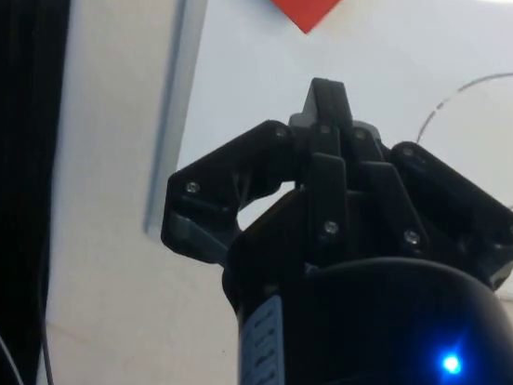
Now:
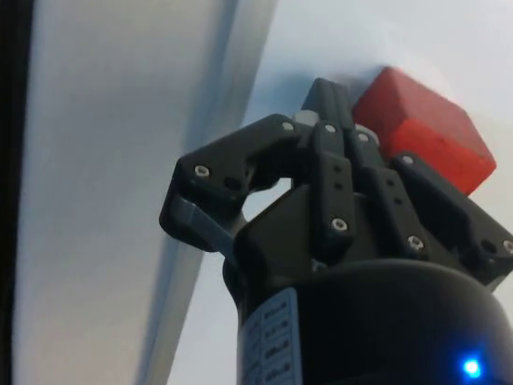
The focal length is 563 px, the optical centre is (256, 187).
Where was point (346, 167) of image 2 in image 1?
moved
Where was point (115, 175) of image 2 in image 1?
[131, 29]
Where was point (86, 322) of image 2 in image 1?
[108, 160]
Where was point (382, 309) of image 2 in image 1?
on the gripper
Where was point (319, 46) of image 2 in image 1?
out of view
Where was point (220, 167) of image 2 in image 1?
moved
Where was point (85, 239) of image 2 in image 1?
[109, 84]
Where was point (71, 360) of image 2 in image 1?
[96, 198]
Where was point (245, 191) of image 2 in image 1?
moved
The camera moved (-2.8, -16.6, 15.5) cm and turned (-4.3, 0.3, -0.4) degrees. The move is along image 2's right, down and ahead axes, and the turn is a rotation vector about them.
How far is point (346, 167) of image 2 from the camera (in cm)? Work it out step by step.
In image 1: it moved, so can't triangulate
Depth ≈ 16.8 cm
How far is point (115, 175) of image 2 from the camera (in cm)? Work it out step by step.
In image 1: (131, 29)
Lens distortion: small
Corrected for the turn = (131, 29) rotated by (4.3, -0.3, 0.4) degrees = (126, -19)
Disparity in y = -19 − 175 = -194 px
Pixels from centre = -19 − 187 = -206 px
Depth = (focal length × move down − pixels from centre × move ahead) ÷ disparity = (563 × (-16.6) − (-206) × 15.5) ÷ (-194) = (-9345.8 − (-3193)) ÷ (-194) = -6152.8 ÷ (-194) = 31.7 cm
